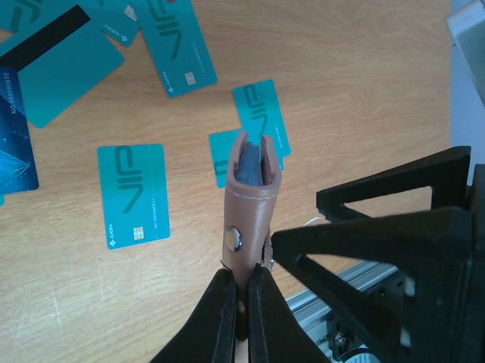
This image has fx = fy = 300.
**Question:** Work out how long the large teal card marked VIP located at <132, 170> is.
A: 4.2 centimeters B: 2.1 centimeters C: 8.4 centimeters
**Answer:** C

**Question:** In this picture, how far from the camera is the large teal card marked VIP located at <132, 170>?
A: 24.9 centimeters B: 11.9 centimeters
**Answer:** A

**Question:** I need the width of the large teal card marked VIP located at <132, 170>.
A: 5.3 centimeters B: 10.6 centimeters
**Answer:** A

